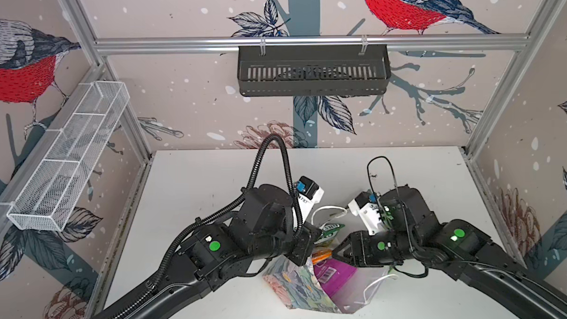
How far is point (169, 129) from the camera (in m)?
1.203
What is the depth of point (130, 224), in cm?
105.1
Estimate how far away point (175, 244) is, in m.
0.480
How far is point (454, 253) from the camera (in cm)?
50.0
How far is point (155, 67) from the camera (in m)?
1.016
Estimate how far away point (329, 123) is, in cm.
119.8
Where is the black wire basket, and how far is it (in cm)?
(271, 73), 95.2 cm
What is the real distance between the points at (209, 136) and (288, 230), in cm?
80.6
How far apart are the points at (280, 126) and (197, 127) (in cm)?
29.0
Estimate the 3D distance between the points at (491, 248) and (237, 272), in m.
0.378
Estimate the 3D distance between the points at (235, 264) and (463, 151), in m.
1.082
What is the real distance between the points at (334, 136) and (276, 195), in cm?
74.9
